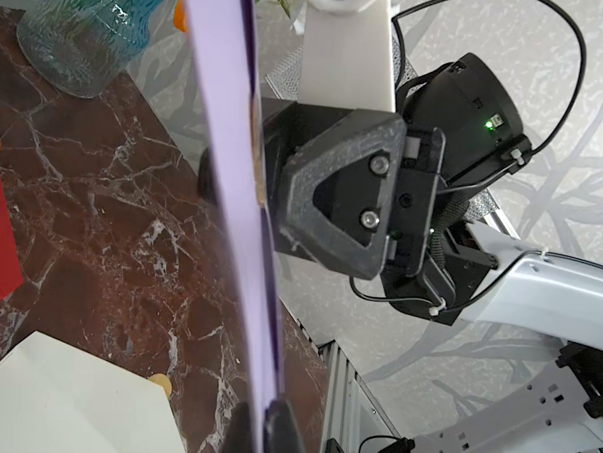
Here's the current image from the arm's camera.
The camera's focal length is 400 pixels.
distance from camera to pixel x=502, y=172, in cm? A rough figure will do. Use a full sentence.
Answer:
Pixel x=502, y=172 is at a depth of 27 cm.
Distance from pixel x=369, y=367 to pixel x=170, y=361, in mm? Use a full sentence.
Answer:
Measured in 3D, the distance from pixel x=170, y=361 to pixel x=369, y=367 is 516 mm.
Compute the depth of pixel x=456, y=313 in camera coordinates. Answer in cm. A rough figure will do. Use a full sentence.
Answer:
Pixel x=456, y=313 is at a depth of 31 cm.
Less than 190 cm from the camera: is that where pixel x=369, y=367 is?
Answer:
yep
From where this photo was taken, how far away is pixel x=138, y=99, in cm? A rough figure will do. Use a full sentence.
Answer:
In this image, the depth of pixel x=138, y=99 is roughly 64 cm.
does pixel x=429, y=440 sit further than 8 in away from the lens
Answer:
yep
